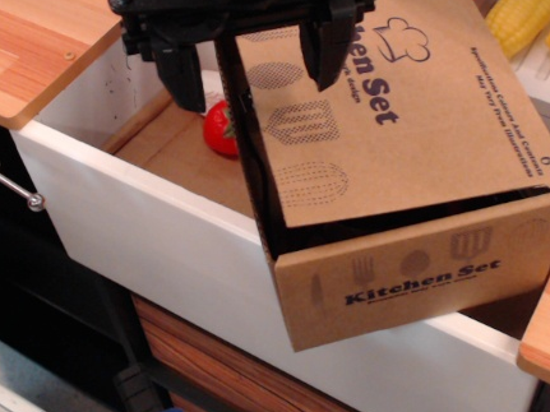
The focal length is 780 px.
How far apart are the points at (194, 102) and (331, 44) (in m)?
0.063
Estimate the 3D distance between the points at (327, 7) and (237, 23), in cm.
3.6
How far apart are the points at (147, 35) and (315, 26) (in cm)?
6.6
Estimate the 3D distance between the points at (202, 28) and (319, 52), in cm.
5.0
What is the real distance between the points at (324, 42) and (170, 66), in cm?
6.2
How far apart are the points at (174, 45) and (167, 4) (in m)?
0.017
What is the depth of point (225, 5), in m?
0.284
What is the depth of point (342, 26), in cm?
30.7
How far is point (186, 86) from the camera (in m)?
0.315
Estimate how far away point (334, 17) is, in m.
0.302
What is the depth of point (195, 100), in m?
0.327
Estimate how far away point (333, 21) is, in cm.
30.3
